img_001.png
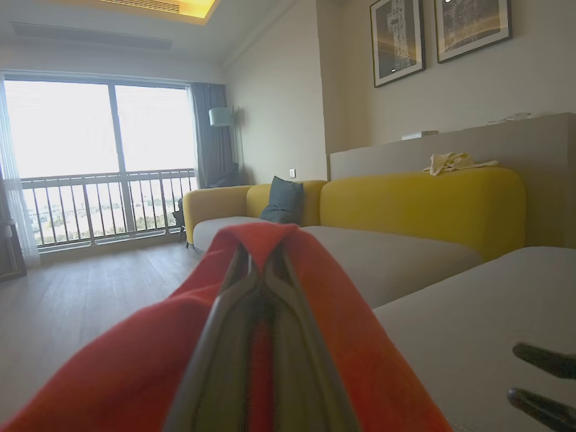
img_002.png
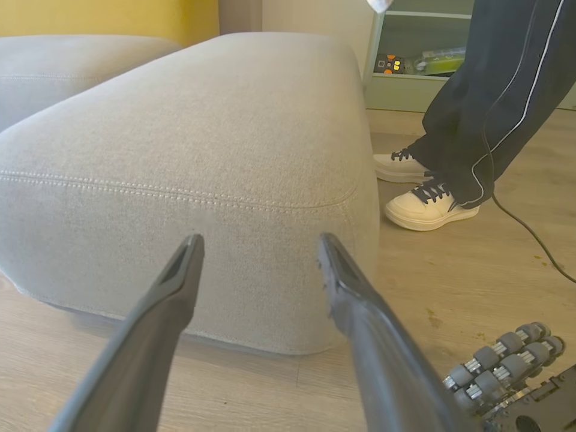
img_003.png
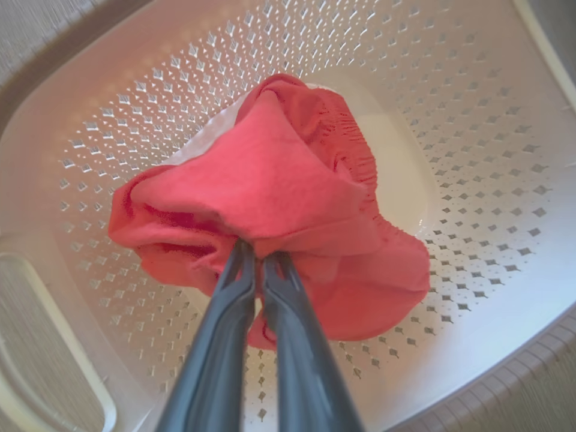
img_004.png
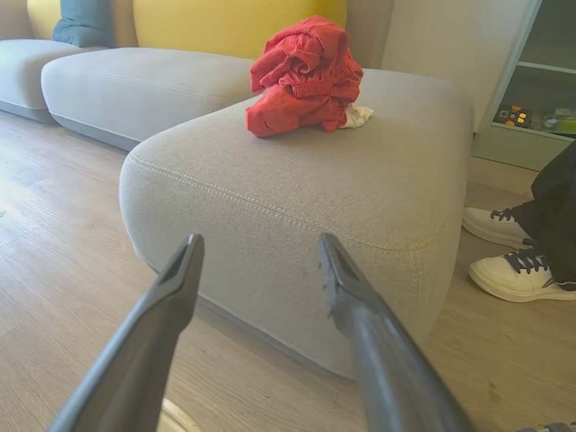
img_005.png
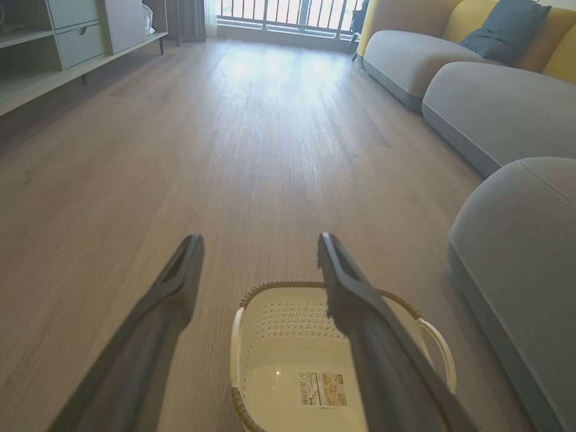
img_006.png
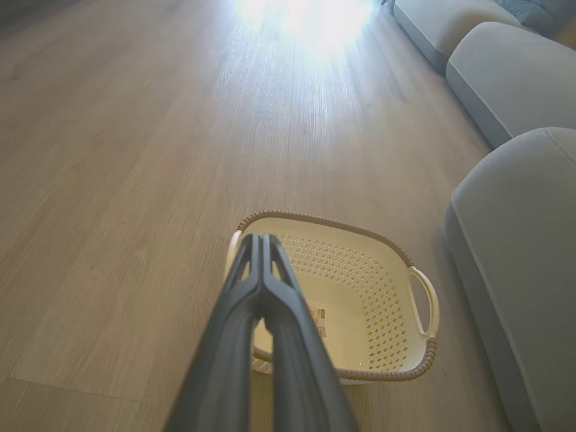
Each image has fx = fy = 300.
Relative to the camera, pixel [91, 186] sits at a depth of 0.6 m.
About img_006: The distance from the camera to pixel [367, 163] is 0.9 m.
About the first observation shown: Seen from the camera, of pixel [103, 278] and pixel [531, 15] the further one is pixel [103, 278].
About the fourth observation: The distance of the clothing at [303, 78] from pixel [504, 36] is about 1.4 m.
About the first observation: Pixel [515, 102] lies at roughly 1.6 m from the camera.
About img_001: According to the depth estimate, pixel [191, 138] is 3.8 m from the camera.
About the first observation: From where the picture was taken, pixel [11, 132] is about 2.7 m away.
